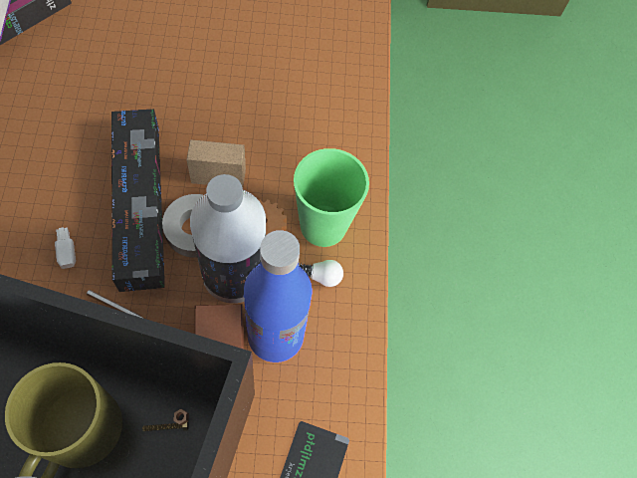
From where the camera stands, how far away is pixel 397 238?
1626mm

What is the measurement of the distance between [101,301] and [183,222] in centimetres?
12.5

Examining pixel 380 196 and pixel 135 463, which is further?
pixel 380 196

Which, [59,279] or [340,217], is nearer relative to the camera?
[340,217]

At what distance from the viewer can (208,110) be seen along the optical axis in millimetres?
828

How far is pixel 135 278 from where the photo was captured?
694 millimetres

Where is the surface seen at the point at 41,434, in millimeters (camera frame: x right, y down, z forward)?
(-267, 188, 647)

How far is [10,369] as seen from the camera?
679mm

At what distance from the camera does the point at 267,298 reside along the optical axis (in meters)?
0.557

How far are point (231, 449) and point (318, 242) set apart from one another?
0.247 m

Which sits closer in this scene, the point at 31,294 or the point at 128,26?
the point at 31,294

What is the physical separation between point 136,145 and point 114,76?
0.138 meters

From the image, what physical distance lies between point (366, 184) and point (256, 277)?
178mm

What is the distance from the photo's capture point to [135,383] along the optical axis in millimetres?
682

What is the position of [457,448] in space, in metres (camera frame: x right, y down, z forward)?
(0.296, 0.447, 1.432)

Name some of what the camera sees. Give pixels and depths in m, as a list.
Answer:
- plug (65,249): 0.725 m
- box (136,201): 0.727 m

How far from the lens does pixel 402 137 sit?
1.747 meters

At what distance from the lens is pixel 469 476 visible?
1.410 metres
